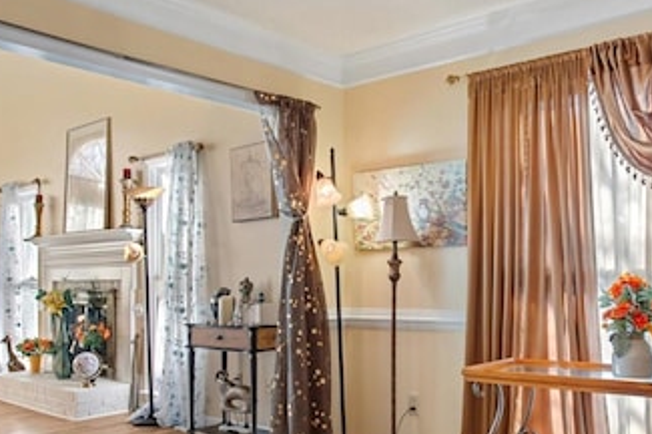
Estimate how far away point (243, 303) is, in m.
4.914
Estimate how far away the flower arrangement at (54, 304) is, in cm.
667.2
